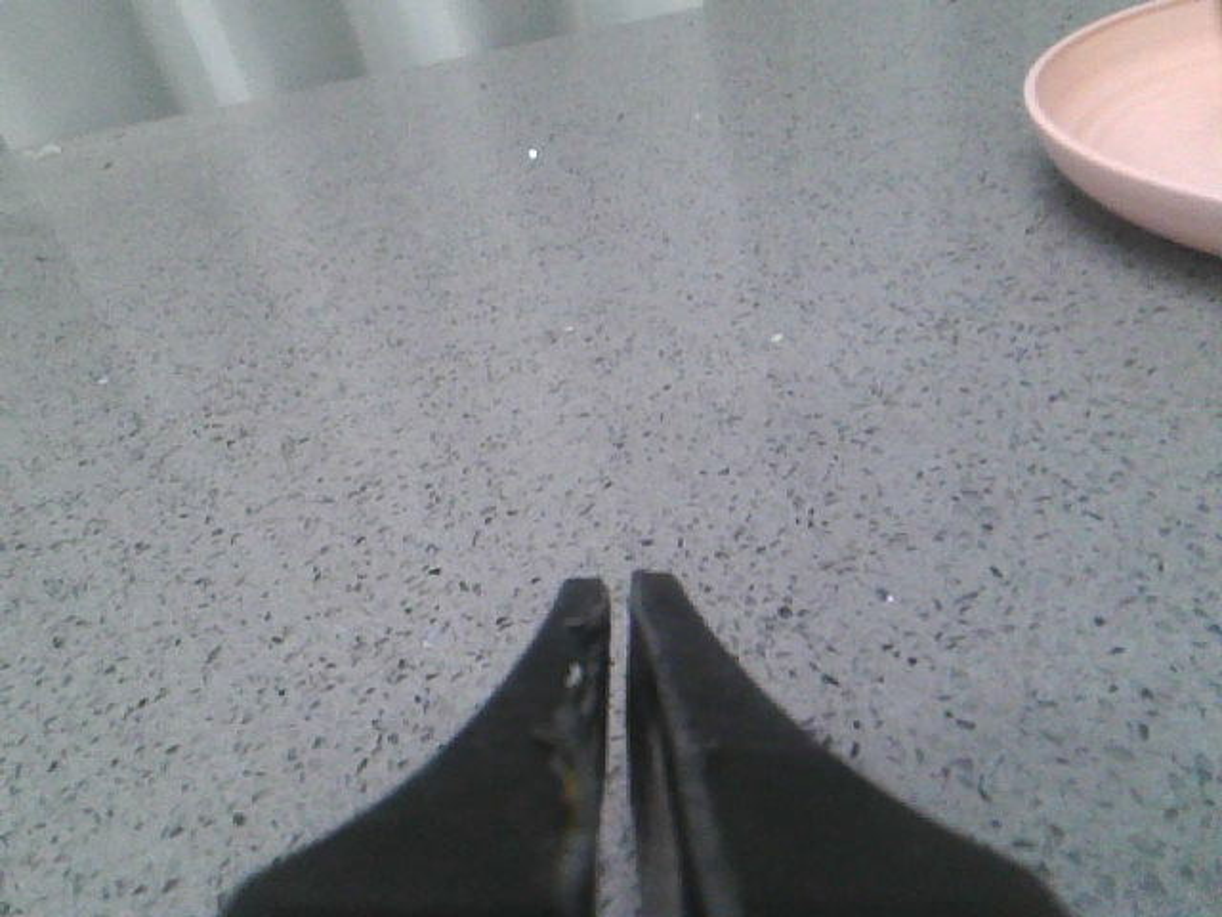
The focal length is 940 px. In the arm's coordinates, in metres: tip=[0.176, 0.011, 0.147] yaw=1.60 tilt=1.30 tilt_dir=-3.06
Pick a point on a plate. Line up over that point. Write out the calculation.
Plate: pixel (1121, 96)
Where the gripper would land: (649, 871)
Gap right in the picture ≈ 0.169 m
Gap up in the picture ≈ 0.249 m
Picture right, in the arm's axes = (cos(yaw), sin(yaw)) = (cos(1.60), sin(1.60)) = (-0.029, 1.000)
Picture up, in the arm's axes = (-sin(yaw), cos(yaw)) = (-1.000, -0.029)
Move = gap right × picture right + gap up × picture up = 0.169 × (-0.029, 1.000) + 0.249 × (-1.000, -0.029) = (-0.254, 0.162) m
Goal = tip + move = (0.176, 0.011) + (-0.254, 0.162) = (-0.078, 0.173) m
Length of the move = √((-0.254)² + 0.162²) = 0.301 m
Lined up to begin with (within 0.02 m)? 0.301 ≥ 0.02, so no
